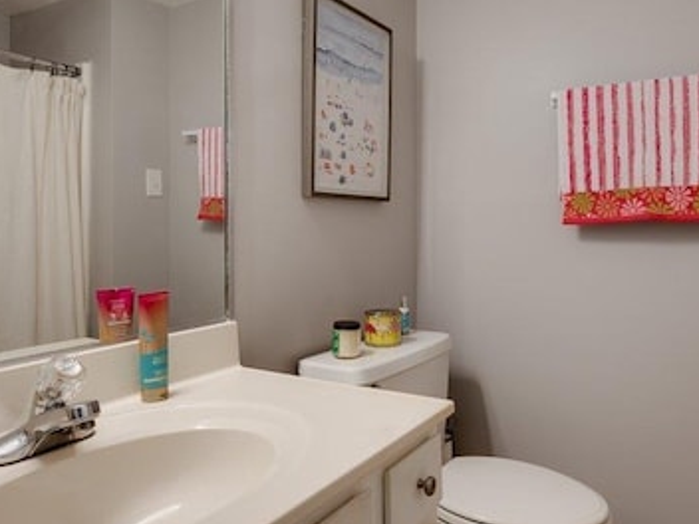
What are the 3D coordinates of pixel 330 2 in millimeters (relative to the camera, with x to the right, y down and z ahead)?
(-48, -736, 1505)

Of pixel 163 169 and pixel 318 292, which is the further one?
pixel 318 292

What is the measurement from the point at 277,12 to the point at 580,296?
4.05 feet

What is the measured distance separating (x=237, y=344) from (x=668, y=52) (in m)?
1.46

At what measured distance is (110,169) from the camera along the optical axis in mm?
1091

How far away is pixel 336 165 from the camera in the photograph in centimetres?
158

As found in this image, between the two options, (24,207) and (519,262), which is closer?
(24,207)

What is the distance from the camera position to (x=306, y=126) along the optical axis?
1.48 meters

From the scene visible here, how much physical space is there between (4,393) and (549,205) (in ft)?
4.88

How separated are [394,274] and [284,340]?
0.56 m

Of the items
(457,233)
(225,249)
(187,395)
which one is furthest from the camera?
(457,233)

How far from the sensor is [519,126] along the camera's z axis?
1772 millimetres

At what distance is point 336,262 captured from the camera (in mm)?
1638

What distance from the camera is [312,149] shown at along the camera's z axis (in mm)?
1487

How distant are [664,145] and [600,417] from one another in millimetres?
857

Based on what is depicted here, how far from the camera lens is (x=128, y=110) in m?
1.11

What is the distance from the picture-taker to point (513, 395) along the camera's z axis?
1853 mm

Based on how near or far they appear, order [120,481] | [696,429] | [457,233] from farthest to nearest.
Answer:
[457,233]
[696,429]
[120,481]

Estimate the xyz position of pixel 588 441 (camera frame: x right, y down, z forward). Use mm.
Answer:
(767, 564, 1729)

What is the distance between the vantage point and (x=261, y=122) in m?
1.37

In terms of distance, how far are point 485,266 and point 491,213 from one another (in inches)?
7.4

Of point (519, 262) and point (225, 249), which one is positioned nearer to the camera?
point (225, 249)

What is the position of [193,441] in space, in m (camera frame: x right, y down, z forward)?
(-0.25, 0.29, 0.95)
